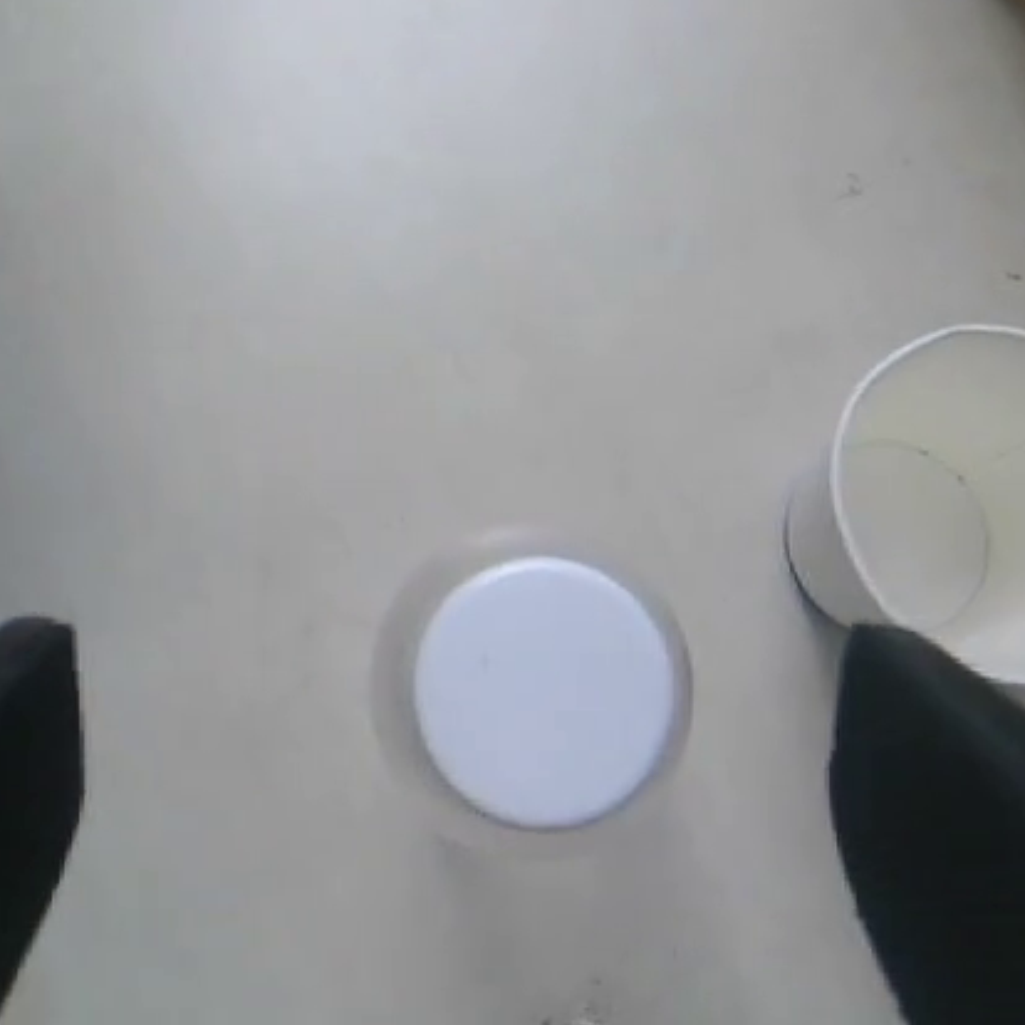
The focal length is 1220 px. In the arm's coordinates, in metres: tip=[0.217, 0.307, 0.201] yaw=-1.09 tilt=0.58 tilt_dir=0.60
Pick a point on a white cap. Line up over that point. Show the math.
White cap: pixel (543, 689)
Where the gripper would land: (490, 690)
Gap right in the image ≈ 0.008 m
Gap up in the image ≈ 0.000 m
Image right, in the arm's axes = (cos(yaw), sin(yaw)) = (cos(-1.09), sin(-1.09)) = (0.462, -0.887)
Image up, in the arm's axes = (-sin(yaw), cos(yaw)) = (0.887, 0.462)
Move = gap right × image right + gap up × image up = 0.008 × (0.462, -0.887) + 0.000 × (0.887, 0.462) = (0.004, -0.007) m
Goal = tip + move = (0.217, 0.307) + (0.004, -0.007) = (0.221, 0.300) m
Length of the move = √(0.004² + (-0.007)²) = 0.008 m
Already lined up (within 0.02 m)? 0.008 < 0.02, so yes
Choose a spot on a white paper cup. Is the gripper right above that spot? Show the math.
White paper cup: pixel (1011, 506)
Where the gripper would land: (490, 690)
Gap right in the image ≈ 0.130 m
Gap up in the image ≈ 0.046 m
Image right, in the arm's axes = (cos(yaw), sin(yaw)) = (cos(-1.09), sin(-1.09)) = (0.462, -0.887)
Image up, in the arm's axes = (-sin(yaw), cos(yaw)) = (0.887, 0.462)
Move = gap right × image right + gap up × image up = 0.130 × (0.462, -0.887) + 0.046 × (0.887, 0.462) = (0.101, -0.094) m
Goal = tip + move = (0.217, 0.307) + (0.101, -0.094) = (0.318, 0.213) m
Length of the move = √(0.101² + (-0.094)²) = 0.138 m
Lined up (within 0.02 m)? 0.138 ≥ 0.02, so no
